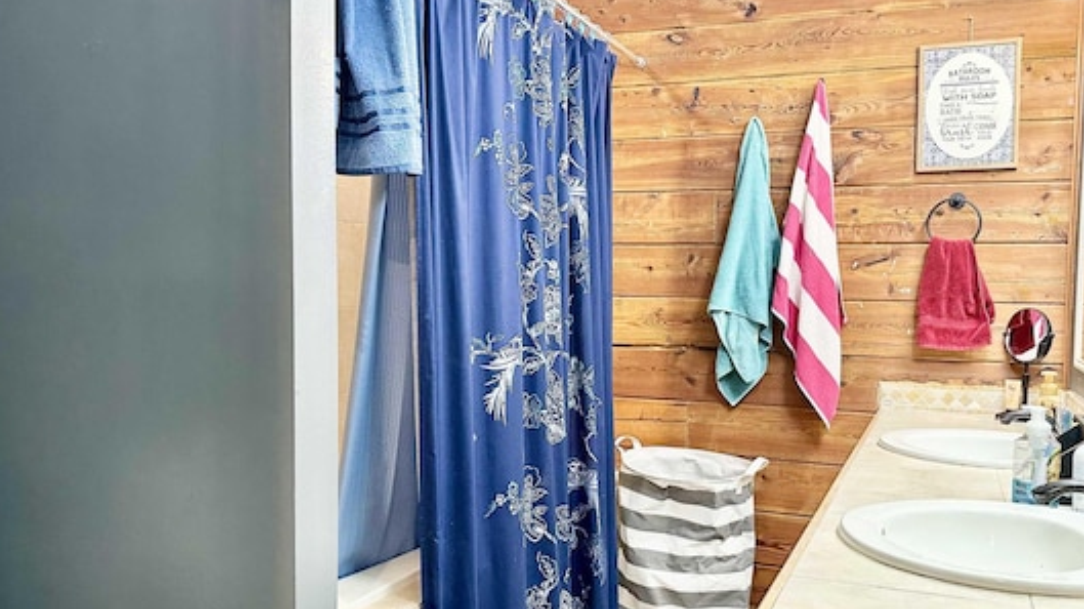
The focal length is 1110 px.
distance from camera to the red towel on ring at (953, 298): 3.29 meters
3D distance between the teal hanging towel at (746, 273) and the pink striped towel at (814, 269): 0.22 meters
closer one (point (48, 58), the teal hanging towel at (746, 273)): Point (48, 58)
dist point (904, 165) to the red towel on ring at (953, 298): 0.44 meters
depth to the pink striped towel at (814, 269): 3.39 meters
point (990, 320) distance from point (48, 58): 2.56 meters
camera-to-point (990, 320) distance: 3.28 meters
